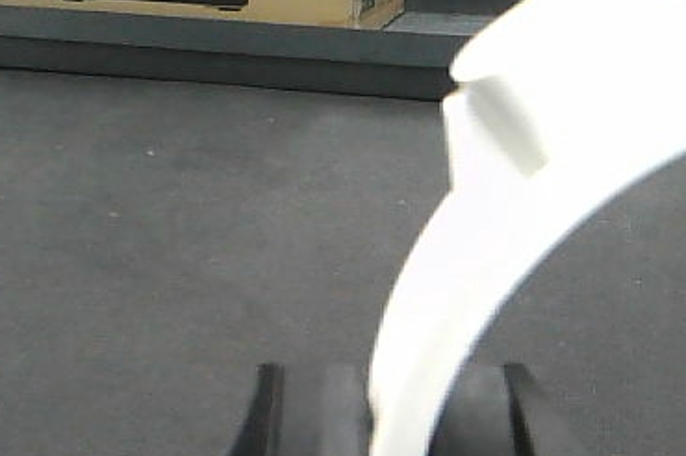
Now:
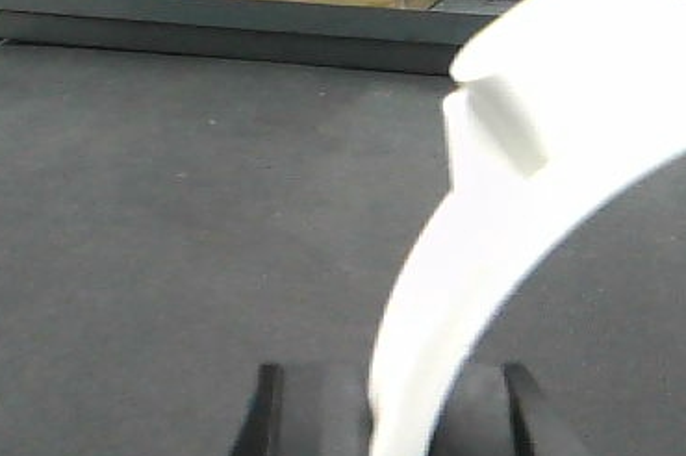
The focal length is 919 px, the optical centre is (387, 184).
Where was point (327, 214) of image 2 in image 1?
[269, 257]
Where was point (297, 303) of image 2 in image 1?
[230, 363]
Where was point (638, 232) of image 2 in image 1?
[603, 274]
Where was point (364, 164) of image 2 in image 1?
[312, 198]
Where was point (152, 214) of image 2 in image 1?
[78, 259]
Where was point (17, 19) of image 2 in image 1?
out of view
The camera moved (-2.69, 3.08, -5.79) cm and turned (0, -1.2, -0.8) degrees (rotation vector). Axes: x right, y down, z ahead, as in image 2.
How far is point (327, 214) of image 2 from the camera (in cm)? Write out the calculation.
In image 1: (269, 257)
Lens distortion: small
Corrected for the turn = (269, 257) rotated by (0, 1.2, 0.8) degrees = (288, 255)
Disparity in y = 255 - 214 = 41 px
Pixels from centre = 255 - 184 = 71 px
Depth = (focal length · move down - pixels from centre · move ahead) / disparity = (919 · 3.08 - 71 · (-5.79)) / 41 = (2830.52 - (-411.09)) / 41 = 3241.61 / 41 = 79.1 cm
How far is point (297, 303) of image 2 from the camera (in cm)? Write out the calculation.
In image 1: (230, 363)
Lens distortion: small
Corrected for the turn = (230, 363) rotated by (0, 1.2, 0.8) degrees = (247, 360)
Disparity in y = 360 - 303 = 57 px
Pixels from centre = 360 - 184 = 176 px
Depth = (focal length · move down - pixels from centre · move ahead) / disparity = (919 · 3.08 - 176 · (-5.79)) / 57 = (2830.52 - (-1019.04)) / 57 = 3849.56 / 57 = 67.5 cm
